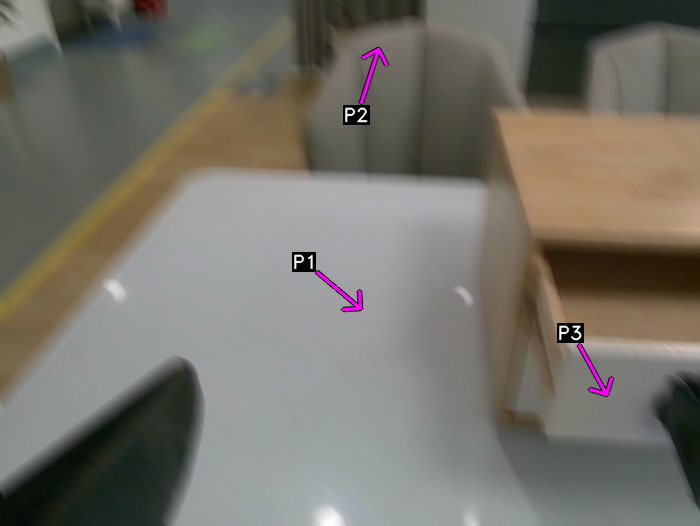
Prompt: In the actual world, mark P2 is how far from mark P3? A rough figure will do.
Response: about 37 inches

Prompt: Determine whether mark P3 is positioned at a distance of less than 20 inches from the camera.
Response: yes

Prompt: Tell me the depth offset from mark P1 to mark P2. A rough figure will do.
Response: about 17 inches

